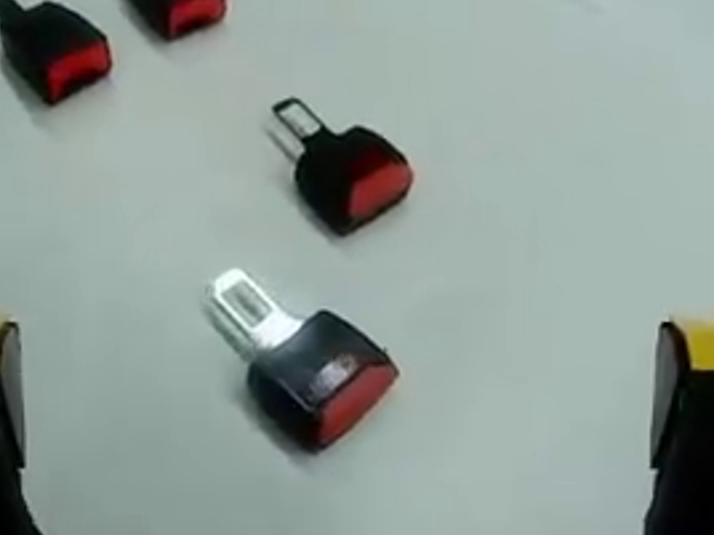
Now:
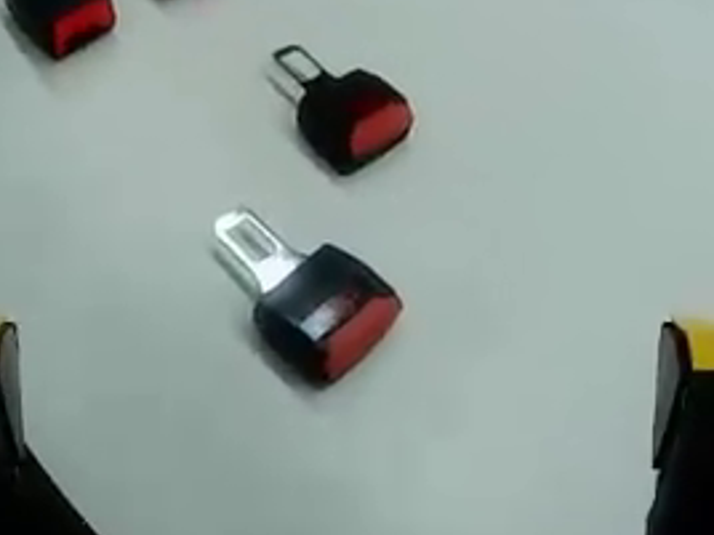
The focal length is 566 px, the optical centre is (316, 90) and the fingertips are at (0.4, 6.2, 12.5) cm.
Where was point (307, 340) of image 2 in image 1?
[301, 406]
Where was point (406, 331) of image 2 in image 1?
[400, 397]
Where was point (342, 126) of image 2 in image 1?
[340, 187]
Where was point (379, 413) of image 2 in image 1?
[374, 473]
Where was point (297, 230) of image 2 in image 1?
[293, 293]
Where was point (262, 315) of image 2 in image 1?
[256, 380]
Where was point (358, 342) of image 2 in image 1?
[351, 409]
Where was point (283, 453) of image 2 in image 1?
[274, 513]
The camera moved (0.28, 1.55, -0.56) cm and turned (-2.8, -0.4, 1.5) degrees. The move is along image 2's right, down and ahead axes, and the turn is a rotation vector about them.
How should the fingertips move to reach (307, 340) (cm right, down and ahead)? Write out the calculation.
Same point in image 1: (301, 406)
Lens distortion: too large to triangulate
Depth by eye: about 21.0 cm
Right of the camera: about -0.3 cm
Down from the camera: about 9.9 cm
Offset = (right, down, depth) - fingertips = (-0.3, 9.9, 21.0) - (0.4, 6.2, 12.5) = (-0.7, 3.7, 8.5) cm
Would closing now pinch that exact spot? no
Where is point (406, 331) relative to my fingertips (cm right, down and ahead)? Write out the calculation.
Same point in image 1: (400, 397)
Lens distortion: too large to triangulate
Depth by eye: about 24.3 cm
Right of the camera: about 4.2 cm
Down from the camera: about 11.2 cm
Offset = (right, down, depth) - fingertips = (4.2, 11.2, 24.3) - (0.4, 6.2, 12.5) = (3.8, 5.0, 11.8) cm
Would closing now pinch that exact spot? no
